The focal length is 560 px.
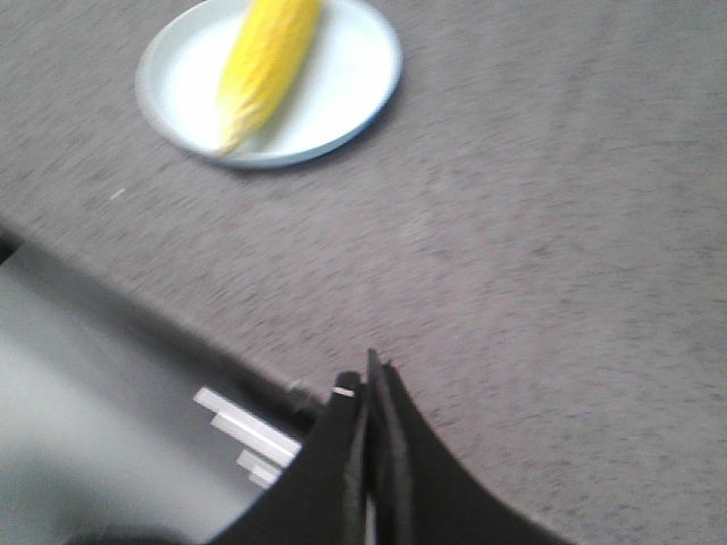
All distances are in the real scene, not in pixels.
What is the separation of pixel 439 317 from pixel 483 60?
0.763 feet

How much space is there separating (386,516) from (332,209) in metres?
0.295

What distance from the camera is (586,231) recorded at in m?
0.355

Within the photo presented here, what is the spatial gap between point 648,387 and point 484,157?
17.8cm

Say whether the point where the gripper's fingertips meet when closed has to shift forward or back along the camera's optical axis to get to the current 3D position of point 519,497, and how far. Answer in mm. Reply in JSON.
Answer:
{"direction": "forward", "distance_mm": 154}

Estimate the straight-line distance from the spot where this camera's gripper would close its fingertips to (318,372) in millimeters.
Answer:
191

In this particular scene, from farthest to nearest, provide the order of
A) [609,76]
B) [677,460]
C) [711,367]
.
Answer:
[609,76] → [711,367] → [677,460]

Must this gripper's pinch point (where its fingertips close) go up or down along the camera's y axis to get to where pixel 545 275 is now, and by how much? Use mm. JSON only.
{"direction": "up", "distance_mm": 22}

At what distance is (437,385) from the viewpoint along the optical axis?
300 millimetres

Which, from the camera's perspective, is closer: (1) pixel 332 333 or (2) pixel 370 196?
(1) pixel 332 333

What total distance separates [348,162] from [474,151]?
3.49 inches

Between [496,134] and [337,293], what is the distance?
6.74 inches

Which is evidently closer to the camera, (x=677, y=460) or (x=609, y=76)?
(x=677, y=460)

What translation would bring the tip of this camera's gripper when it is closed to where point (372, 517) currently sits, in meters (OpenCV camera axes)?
(-0.001, 0.012, -0.021)

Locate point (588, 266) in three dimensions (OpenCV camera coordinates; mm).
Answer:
(139, 4, 341)

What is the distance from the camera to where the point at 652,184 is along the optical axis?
0.375 m

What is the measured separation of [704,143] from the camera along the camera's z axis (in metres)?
0.395

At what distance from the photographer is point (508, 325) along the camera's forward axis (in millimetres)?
320

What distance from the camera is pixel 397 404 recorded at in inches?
3.77

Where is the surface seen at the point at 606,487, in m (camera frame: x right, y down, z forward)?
(0.119, 0.110, 0.273)

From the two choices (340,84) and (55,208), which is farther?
(340,84)

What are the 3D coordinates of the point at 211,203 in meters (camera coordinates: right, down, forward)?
(-0.097, -0.036, 0.366)

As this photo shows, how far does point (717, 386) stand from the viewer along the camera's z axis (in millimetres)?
301

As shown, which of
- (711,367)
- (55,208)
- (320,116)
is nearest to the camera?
(711,367)

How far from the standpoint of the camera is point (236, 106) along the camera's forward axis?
35.3 cm

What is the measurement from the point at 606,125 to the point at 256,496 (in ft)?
1.125

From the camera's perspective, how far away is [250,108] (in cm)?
35.7
